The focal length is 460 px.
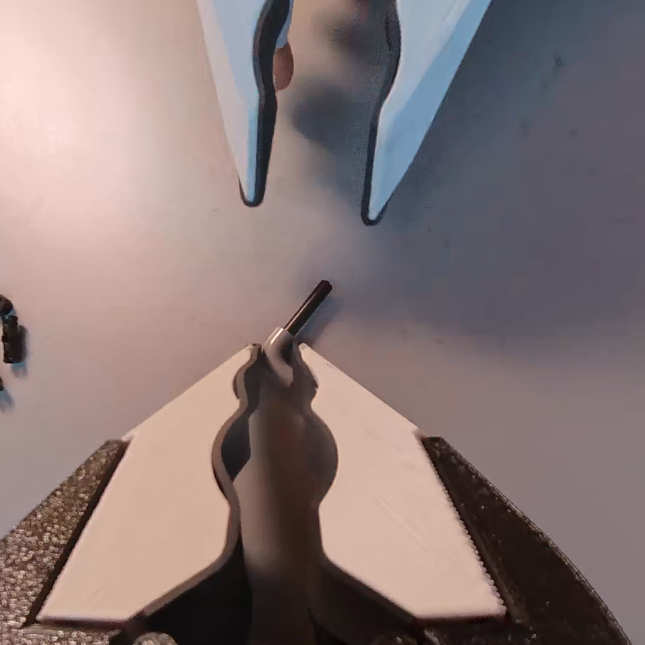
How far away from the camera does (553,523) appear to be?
13.7 cm

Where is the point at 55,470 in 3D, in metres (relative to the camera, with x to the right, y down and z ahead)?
(-0.086, 0.048, 0.136)

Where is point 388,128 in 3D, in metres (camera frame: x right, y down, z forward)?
(0.016, -0.049, 0.134)

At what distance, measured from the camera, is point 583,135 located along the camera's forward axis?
19.2 centimetres

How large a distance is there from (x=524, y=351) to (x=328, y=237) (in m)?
0.077

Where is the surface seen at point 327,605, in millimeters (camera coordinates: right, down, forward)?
(1, 46, 68)

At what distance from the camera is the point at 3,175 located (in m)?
0.178

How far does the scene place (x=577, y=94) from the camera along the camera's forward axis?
199 mm

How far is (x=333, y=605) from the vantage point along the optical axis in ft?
0.219

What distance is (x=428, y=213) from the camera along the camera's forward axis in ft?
0.582

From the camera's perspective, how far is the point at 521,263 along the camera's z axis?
0.171 metres

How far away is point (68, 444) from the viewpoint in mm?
139

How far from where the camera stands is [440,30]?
128mm
